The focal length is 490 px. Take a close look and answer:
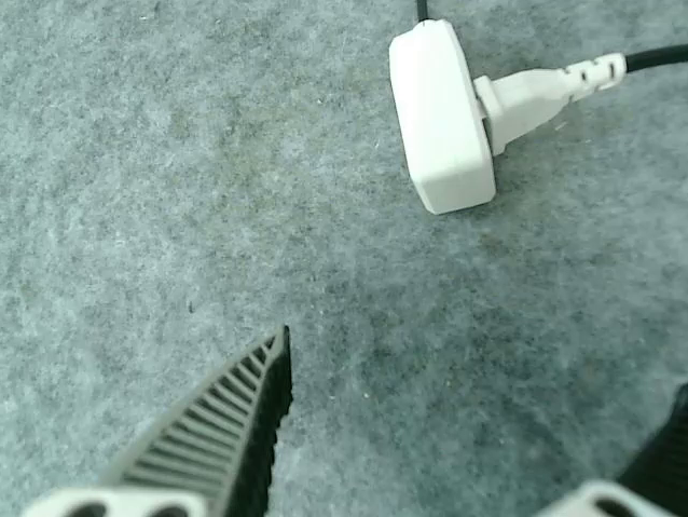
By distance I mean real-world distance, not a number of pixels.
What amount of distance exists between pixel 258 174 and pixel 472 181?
3.04 inches

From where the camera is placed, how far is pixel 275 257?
0.160 m

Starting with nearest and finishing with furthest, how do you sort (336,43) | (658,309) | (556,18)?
1. (658,309)
2. (556,18)
3. (336,43)

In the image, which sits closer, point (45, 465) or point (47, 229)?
point (45, 465)

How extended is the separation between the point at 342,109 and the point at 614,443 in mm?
126

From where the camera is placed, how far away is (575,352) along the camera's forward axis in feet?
0.424

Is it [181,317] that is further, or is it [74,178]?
[74,178]

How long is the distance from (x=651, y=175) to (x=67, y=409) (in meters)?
0.198

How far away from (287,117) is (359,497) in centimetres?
12.4

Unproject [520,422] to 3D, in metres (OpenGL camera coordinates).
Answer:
(0.046, -0.043, -0.129)

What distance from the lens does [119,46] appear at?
0.668ft

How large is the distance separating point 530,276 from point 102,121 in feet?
0.562

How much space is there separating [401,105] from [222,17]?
0.107 metres

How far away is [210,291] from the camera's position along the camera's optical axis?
164 mm

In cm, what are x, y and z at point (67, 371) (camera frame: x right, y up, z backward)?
(-9.8, -4.0, -17.2)

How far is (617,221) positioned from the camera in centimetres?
13.4

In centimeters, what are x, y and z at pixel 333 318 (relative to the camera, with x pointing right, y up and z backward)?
(-0.3, -1.9, -15.0)

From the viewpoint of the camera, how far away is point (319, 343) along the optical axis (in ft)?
0.488

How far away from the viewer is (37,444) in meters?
0.169

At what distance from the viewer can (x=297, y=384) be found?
14.8cm

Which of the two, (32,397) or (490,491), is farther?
(32,397)

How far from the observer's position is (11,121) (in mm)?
213

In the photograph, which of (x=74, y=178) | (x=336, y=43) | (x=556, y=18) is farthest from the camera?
(x=74, y=178)
